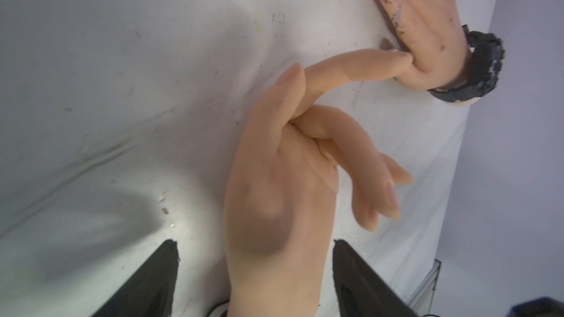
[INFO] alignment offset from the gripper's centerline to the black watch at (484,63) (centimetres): 23.1 to the right; 4.5 up
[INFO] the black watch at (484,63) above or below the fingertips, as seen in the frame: above
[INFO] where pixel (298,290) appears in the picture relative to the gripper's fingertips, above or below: below
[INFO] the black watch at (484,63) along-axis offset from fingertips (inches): 6.4
